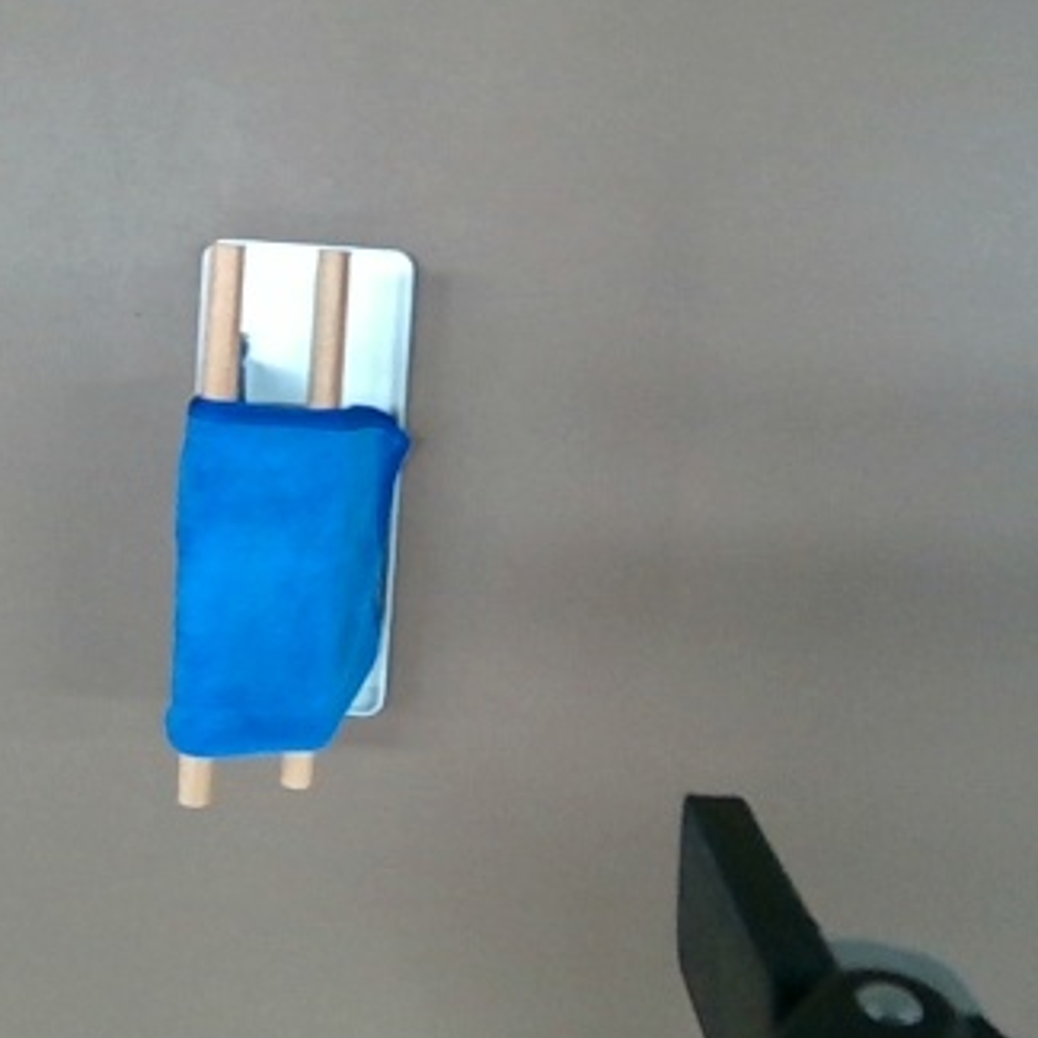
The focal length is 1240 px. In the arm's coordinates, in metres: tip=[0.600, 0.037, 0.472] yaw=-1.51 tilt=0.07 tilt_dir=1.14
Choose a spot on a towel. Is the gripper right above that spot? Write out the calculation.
Towel: at (282, 586)
Spot straight below the gripper: (435, 473)
Error right in the picture ≈ -0.062 m
Error up in the picture ≈ -0.034 m
Picture right, in the arm's axes = (cos(yaw), sin(yaw)) = (cos(-1.51), sin(-1.51)) = (0.061, -0.998)
Picture up, in the arm's axes = (-sin(yaw), cos(yaw)) = (0.998, 0.061)
Move = error right × picture right + error up × picture up = -0.062 × (0.061, -0.998) + (-0.034) × (0.998, 0.061) = (-0.038, 0.060) m
New position = tip + move = (0.600, 0.037) + (-0.038, 0.060) = (0.562, 0.097) m
Distance to move = √((-0.038)² + 0.060²) = 0.071 m
Lined up (within 0.02 m)? 0.071 ≥ 0.02, so no
